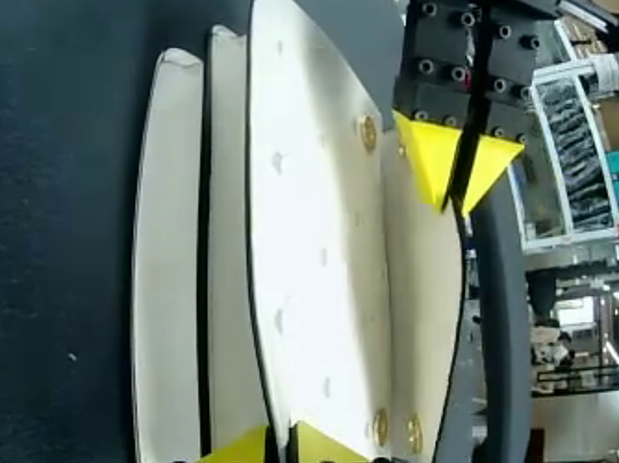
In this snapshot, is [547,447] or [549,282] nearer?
[549,282]

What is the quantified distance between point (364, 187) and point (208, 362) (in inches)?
4.07

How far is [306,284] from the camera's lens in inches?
4.91

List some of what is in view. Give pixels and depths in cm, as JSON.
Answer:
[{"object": "bag", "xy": [314, 208], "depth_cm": 13.6}]

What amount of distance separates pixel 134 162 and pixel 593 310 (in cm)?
561.0

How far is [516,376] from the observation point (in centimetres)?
97.5

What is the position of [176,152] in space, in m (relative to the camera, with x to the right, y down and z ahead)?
(-0.054, -0.033, 0.153)

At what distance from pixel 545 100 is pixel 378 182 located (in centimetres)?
291.2

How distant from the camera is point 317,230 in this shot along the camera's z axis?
0.137m

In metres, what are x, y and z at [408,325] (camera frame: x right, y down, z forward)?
(0.046, 0.042, 0.173)

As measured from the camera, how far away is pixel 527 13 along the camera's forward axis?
11.3cm

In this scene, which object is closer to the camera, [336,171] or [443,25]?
[443,25]

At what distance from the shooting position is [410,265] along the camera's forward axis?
17.5 centimetres

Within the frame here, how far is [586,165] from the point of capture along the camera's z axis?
2167mm

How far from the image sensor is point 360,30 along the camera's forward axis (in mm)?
388

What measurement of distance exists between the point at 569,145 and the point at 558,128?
144mm

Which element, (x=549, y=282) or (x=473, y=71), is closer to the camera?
(x=473, y=71)

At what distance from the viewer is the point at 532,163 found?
8.442 feet
